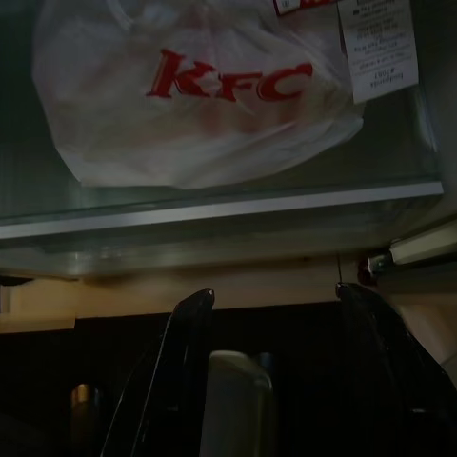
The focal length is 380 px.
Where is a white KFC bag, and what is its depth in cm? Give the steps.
Position in the image: (184, 94)
Endpoints: (39, 94), (350, 94)
Apparent size = 350 - 39 = 311 px
True size ≈ 20.9 cm
Distance from the camera = focal length × true size / apparent size = 380 × 20.9 / 311 = 25.5 cm
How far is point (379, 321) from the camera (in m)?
0.087
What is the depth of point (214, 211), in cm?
31.6
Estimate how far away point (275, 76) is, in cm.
23.4
